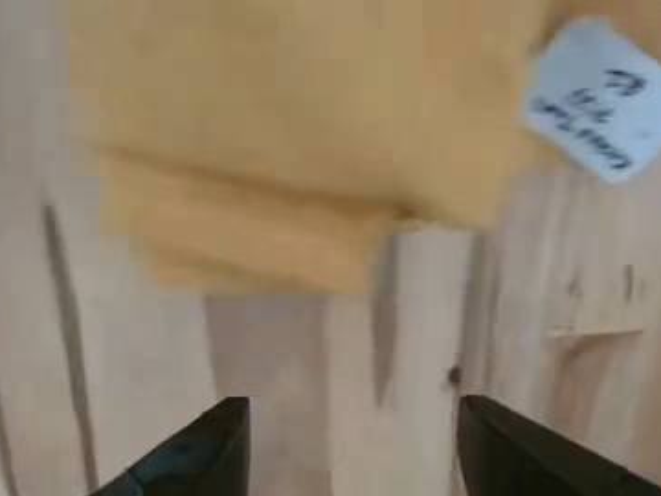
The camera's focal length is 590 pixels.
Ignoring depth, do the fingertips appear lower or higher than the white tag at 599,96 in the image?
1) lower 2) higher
1
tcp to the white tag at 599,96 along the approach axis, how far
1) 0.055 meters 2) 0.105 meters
2
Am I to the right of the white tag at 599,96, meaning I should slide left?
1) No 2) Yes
1
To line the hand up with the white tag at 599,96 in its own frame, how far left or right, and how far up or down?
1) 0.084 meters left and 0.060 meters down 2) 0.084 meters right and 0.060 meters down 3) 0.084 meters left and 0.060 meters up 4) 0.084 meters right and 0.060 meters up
4
